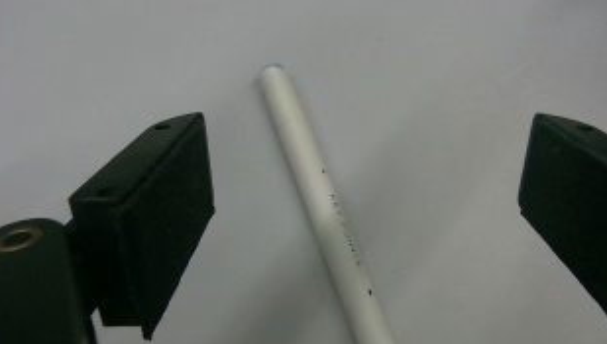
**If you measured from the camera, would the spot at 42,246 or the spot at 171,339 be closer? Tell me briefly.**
It looks like the spot at 42,246 is nearer.

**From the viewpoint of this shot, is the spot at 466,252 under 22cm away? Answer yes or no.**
yes

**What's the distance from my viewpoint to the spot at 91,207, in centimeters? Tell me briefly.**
Roughly 7.2cm.

